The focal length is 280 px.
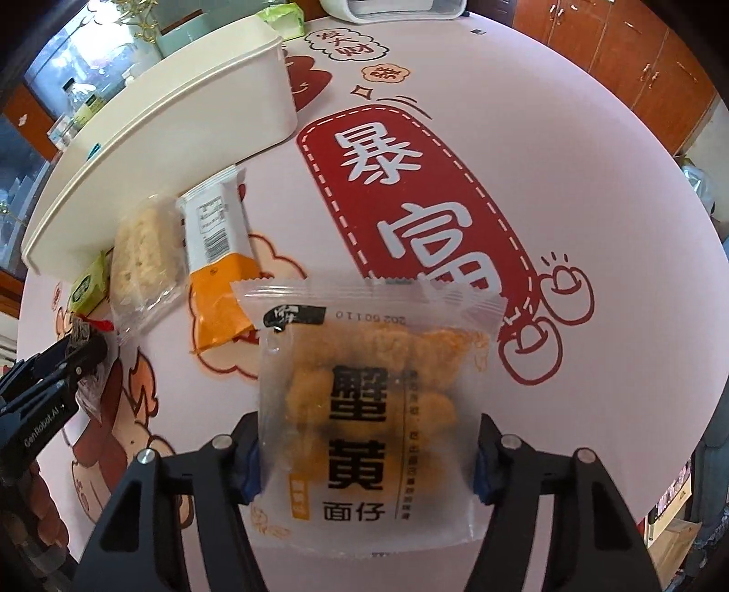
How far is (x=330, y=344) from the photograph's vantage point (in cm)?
8.5

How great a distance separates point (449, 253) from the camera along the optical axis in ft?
0.475

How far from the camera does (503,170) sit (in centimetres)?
15.9

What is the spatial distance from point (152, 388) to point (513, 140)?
321mm

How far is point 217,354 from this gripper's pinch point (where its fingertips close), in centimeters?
8.7

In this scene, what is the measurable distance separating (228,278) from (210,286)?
1.1 centimetres

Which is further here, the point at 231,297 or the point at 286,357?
the point at 231,297

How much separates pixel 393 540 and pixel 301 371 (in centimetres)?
6.3

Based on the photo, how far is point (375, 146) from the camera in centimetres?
17.3

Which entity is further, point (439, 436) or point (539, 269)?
point (539, 269)

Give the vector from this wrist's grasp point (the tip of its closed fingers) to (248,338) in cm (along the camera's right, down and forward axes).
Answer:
(-6.5, -2.3, 1.3)

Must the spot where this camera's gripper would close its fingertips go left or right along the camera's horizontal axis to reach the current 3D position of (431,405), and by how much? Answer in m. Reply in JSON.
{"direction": "right", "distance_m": 0.018}

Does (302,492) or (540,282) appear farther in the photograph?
(540,282)

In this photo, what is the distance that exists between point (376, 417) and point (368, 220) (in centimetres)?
11.5

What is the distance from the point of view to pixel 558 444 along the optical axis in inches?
4.35

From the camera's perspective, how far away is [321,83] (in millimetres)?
211

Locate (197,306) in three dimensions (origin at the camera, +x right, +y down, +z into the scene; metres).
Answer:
(-0.089, -0.004, 0.129)

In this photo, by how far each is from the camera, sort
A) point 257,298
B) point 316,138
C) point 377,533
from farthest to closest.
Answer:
point 316,138, point 257,298, point 377,533

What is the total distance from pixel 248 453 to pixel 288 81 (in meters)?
0.214

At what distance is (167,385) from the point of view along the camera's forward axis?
13.8cm

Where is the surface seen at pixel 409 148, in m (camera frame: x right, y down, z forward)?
(0.031, -0.117, 0.170)

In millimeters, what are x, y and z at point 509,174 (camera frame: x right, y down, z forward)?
(100, -98, 158)

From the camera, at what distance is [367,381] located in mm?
79

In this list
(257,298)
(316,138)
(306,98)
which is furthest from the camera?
(306,98)

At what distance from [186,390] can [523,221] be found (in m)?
0.230

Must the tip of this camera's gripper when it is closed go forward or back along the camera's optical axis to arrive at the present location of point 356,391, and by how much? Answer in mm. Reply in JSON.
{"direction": "back", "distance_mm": 51}

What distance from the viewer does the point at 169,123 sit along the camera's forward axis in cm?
11.4
